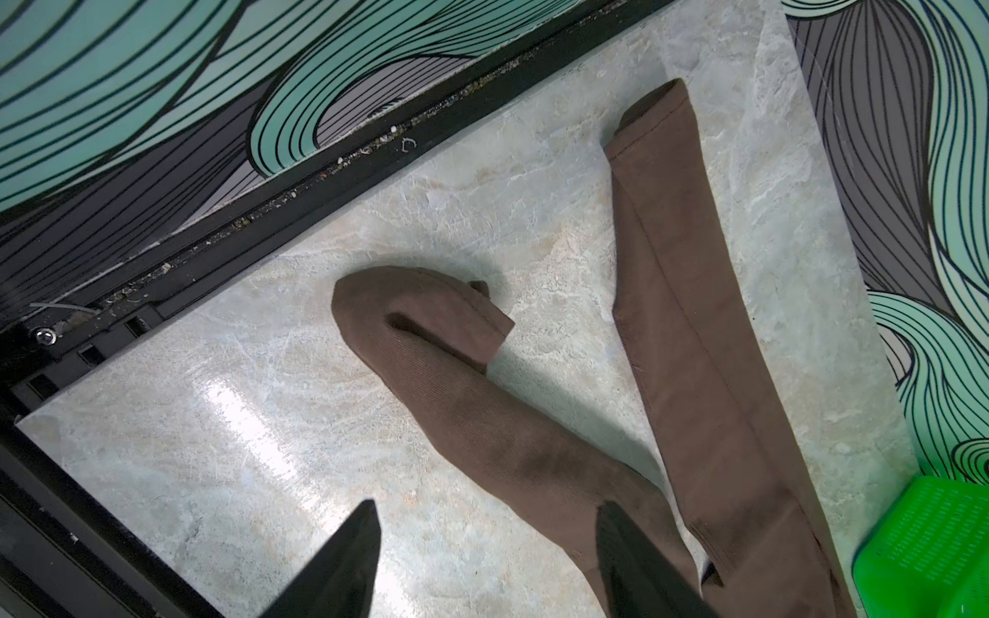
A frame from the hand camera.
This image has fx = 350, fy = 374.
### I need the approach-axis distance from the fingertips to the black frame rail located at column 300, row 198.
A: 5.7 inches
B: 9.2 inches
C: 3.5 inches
B: 9.2 inches

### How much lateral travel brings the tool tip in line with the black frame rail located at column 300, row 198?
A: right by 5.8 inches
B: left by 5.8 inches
B: left by 5.8 inches

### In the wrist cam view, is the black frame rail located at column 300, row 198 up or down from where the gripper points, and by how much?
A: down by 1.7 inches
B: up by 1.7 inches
B: up by 1.7 inches

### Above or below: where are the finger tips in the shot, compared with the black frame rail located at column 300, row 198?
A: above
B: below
B: below

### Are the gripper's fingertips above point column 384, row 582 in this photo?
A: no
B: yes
B: yes

